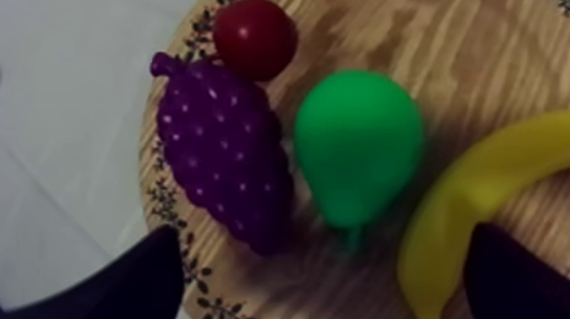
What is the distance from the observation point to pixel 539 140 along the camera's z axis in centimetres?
21.8

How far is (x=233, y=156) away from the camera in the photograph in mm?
255

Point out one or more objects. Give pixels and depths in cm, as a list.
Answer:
- wooden board [493, 27]: 25.8 cm
- banana [493, 194]: 22.3 cm
- small red fruit [254, 38]: 27.3 cm
- pear [359, 145]: 23.1 cm

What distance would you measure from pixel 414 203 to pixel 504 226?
0.171 feet

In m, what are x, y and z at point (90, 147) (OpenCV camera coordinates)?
(-0.154, -0.008, 0.353)

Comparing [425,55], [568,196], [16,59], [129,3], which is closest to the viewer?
[568,196]

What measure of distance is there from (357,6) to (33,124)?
0.961 ft

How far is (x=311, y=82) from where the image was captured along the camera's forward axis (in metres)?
0.293

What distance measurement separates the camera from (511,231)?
0.235 meters

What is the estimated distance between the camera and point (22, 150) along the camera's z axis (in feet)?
1.251

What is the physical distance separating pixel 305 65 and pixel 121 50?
160 mm

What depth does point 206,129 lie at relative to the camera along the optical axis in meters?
0.261

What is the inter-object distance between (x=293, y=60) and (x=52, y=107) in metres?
0.223

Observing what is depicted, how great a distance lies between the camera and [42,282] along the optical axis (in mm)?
348

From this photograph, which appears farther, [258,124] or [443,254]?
[258,124]

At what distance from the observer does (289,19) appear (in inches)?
11.46

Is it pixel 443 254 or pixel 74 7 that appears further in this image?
pixel 74 7

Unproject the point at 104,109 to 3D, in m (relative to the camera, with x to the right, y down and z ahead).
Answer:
(-0.142, -0.037, 0.354)
